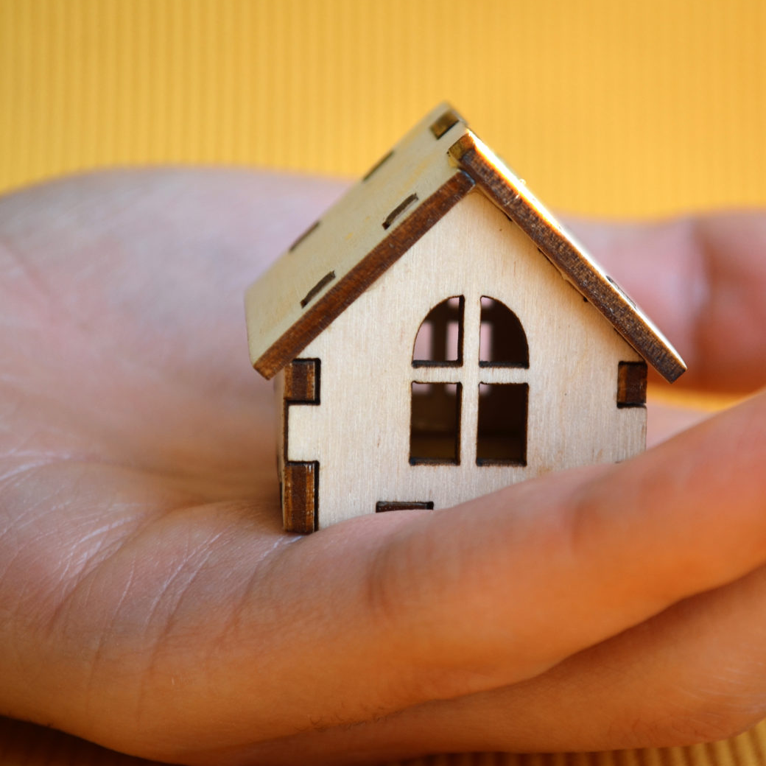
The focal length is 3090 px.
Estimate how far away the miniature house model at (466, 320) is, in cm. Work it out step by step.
Endpoints: (284, 529), (588, 253)
True size ≈ 4.0 cm
Size in pixels = √((588 - 284)² + (529 - 253)²) = 411 px
Distance = focal length × true size / size in pixels = 3090 × 4.0 / 411 = 30.1 cm
